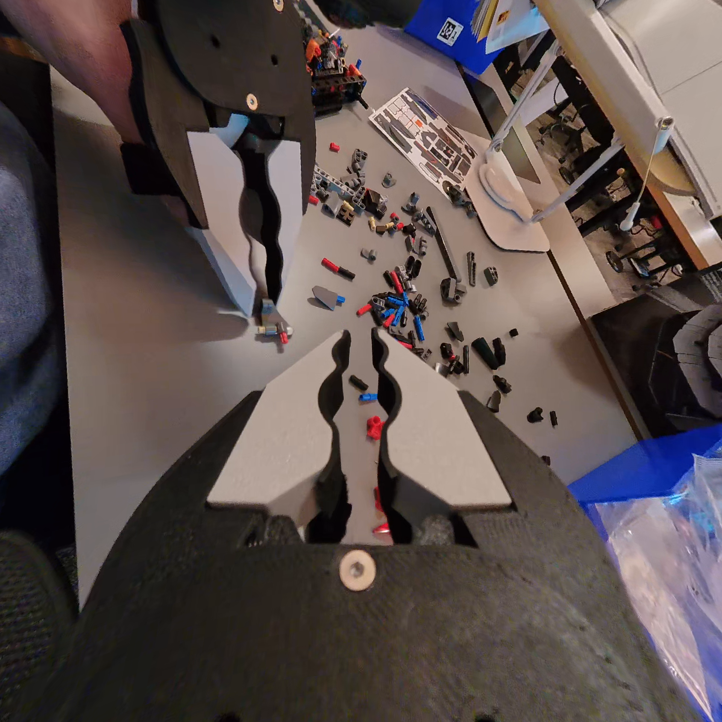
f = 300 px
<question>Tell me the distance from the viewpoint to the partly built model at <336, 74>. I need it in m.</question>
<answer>Somewhere near 0.325m.</answer>
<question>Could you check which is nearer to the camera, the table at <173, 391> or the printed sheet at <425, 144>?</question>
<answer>The closer one is the table.</answer>
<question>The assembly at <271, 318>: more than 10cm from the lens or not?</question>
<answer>Yep.</answer>
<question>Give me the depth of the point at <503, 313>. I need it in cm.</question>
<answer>Somewhere near 37.1cm.</answer>
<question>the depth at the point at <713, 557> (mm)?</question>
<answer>215mm, roughly.</answer>
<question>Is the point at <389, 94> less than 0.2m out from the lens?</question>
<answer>Nope.</answer>
